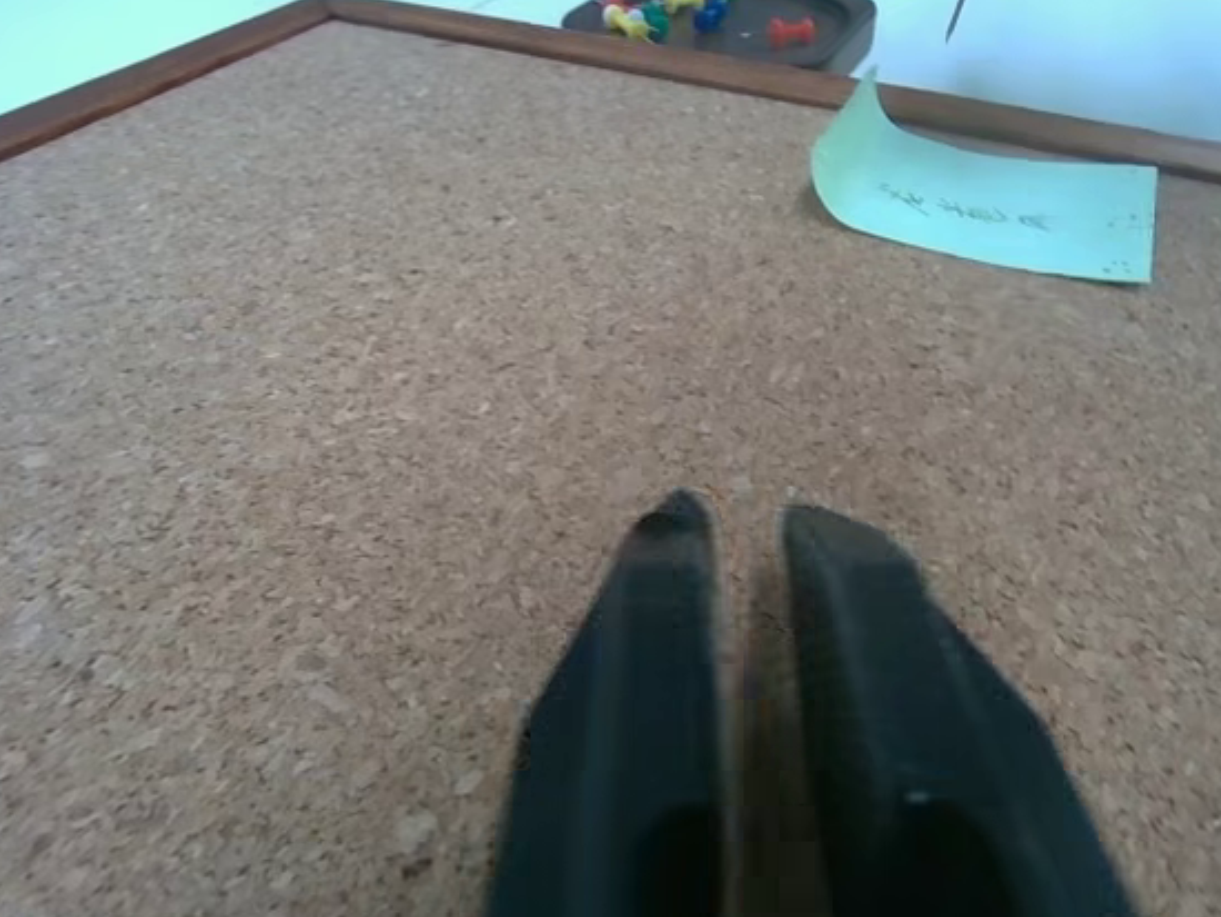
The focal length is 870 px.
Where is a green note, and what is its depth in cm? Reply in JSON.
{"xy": [1075, 218], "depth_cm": 18.1}
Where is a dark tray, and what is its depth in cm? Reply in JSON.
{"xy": [842, 12], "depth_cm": 28.5}
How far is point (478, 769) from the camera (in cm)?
9.2
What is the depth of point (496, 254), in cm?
16.8
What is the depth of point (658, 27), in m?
0.267
